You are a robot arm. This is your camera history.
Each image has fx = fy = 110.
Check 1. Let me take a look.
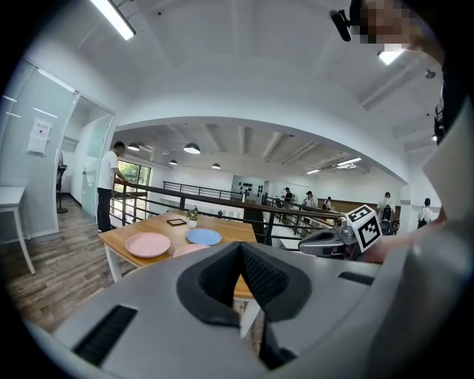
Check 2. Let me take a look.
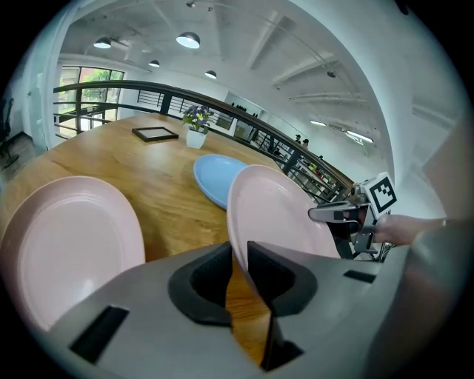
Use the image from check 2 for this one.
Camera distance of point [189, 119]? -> The depth is 0.3 metres.
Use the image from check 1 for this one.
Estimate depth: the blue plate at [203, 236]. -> I'd say 0.8 metres.
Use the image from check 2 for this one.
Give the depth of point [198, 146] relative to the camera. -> 0.4 metres, roughly.
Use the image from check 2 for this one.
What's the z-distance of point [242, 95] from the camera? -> Around 4.6 metres.
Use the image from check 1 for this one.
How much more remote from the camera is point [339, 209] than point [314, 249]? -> The gap is 4.1 metres.
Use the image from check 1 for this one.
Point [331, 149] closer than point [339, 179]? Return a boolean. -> true
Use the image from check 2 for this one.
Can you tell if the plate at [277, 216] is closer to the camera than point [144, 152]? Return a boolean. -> true
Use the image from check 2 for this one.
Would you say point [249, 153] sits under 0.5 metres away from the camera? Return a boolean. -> false
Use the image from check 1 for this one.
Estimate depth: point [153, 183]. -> About 5.9 metres from the camera.
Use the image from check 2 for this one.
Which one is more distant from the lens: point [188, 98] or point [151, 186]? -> The farther one is point [188, 98].
